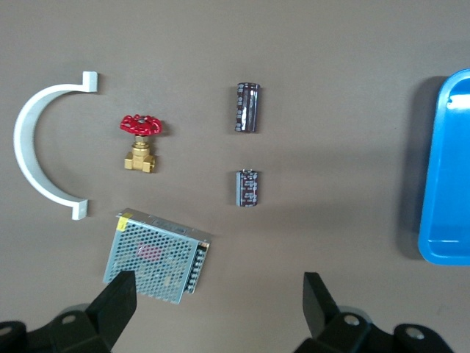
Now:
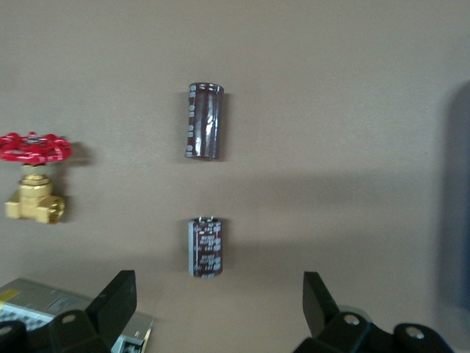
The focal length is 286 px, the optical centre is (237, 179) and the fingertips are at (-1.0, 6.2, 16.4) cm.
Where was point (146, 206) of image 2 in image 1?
[207, 162]
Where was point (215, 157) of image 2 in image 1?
[254, 130]
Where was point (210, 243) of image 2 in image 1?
[250, 185]
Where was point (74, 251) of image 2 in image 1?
[161, 191]
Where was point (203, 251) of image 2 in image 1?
[246, 190]
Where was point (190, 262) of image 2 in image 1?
[237, 197]
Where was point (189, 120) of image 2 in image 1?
[237, 107]
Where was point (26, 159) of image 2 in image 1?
[142, 132]
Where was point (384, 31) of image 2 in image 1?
[370, 42]
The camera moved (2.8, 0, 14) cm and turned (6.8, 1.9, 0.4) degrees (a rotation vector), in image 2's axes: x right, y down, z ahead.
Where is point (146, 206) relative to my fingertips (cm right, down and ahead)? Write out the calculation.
In image 1: (207, 162)
Lens distortion: small
Corrected for the turn = (207, 162) rotated by (-6.8, -1.9, -0.4) degrees = (197, 196)
Disparity in x = 197 - 146 = 51 px
Pixels from centre = 197 - 237 = -40 px
Depth = (focal length · move right - pixels from centre · move ahead) / disparity = (286 · 2.8 - (-40) · 14) / 51 = (800.8 - (-560)) / 51 = 1360.8 / 51 = 26.7 cm
Right of the camera = (x - centre x) · depth / focal length = (146 - 237) · 26.7 / 286 = -8.5 cm
Down from the camera = (y - centre y) · depth / focal length = (206 - 179) · 26.7 / 286 = 2.5 cm
Offset = (right, down, depth) - fingertips = (-8.5, 2.5, 26.7) - (-1.0, 6.2, 16.4) = (-7.5, -3.7, 10.3) cm
Between the fingers? no
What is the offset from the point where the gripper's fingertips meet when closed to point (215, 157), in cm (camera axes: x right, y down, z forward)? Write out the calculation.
In image 1: (254, 130)
Lens distortion: small
Corrected for the turn = (254, 130) rotated by (-6.8, -1.9, -0.4) degrees = (244, 164)
Disparity in x = 244 - 215 = 29 px
Pixels from centre = 244 - 237 = 7 px
Depth = (focal length · move right - pixels from centre · move ahead) / disparity = (286 · 2.8 - 7 · 14) / 29 = (800.8 - 98) / 29 = 702.8 / 29 = 24.2 cm
Right of the camera = (x - centre x) · depth / focal length = (215 - 237) · 24.2 / 286 = -1.9 cm
Down from the camera = (y - centre y) · depth / focal length = (157 - 179) · 24.2 / 286 = -1.9 cm
Offset = (right, down, depth) - fingertips = (-1.9, -1.9, 24.2) - (-1.0, 6.2, 16.4) = (-0.9, -8.1, 7.8) cm
Between the fingers? no
